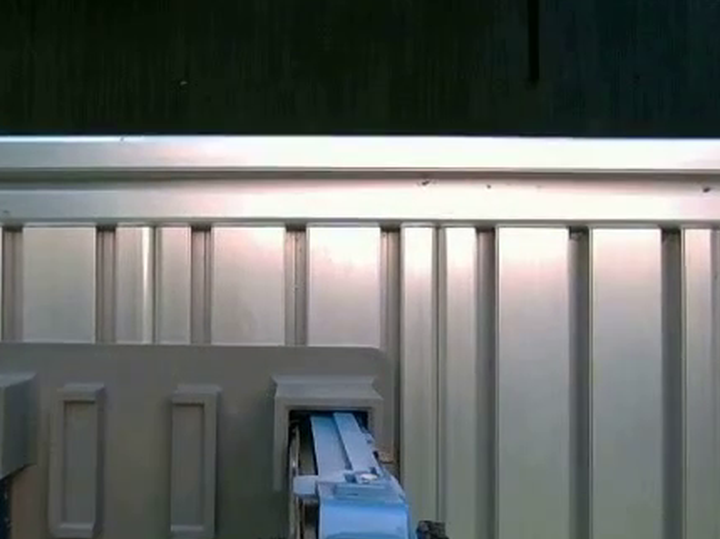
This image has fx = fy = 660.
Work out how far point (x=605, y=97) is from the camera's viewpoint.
Approximately 1152 mm.
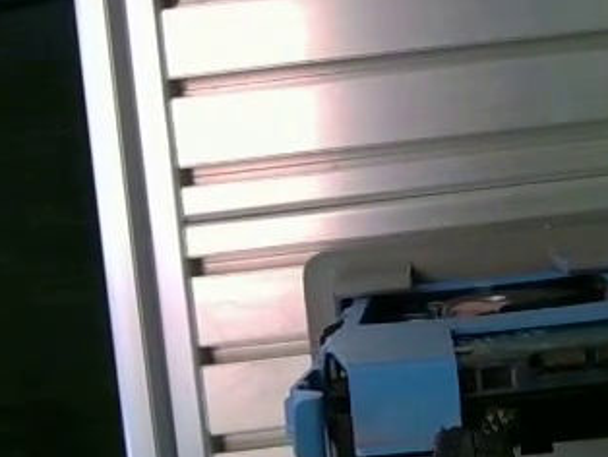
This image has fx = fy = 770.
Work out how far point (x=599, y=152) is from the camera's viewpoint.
Approximately 322 mm.
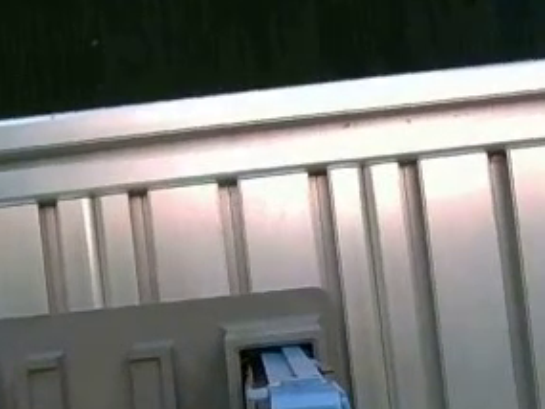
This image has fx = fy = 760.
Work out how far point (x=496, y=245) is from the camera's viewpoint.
Approximately 331 mm.
